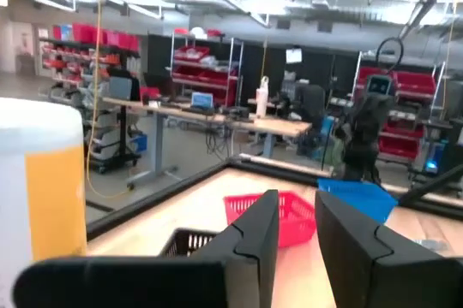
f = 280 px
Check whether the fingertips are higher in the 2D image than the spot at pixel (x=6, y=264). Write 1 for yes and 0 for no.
1
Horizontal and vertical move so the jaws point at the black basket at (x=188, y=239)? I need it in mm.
129 left, 185 down
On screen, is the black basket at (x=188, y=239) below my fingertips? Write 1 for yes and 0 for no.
1
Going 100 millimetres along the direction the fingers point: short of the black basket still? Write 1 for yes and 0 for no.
1
